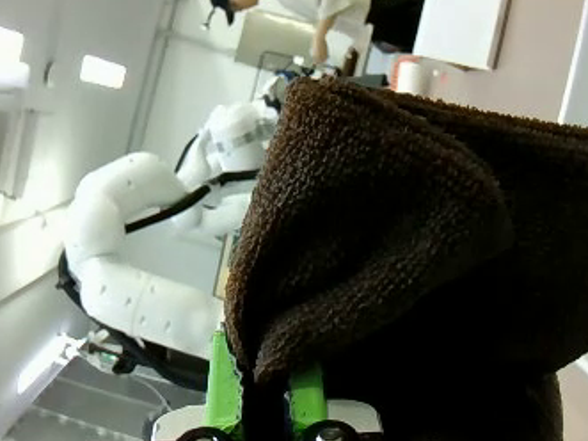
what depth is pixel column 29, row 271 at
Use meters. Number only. 4.17
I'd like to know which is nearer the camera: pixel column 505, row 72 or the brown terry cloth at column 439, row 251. brown terry cloth at column 439, row 251
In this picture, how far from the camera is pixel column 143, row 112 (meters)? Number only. 5.57
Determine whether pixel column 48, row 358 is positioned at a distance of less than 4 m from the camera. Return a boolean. false
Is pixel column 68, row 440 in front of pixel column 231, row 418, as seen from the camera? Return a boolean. false
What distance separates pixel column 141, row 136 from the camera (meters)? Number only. 5.60
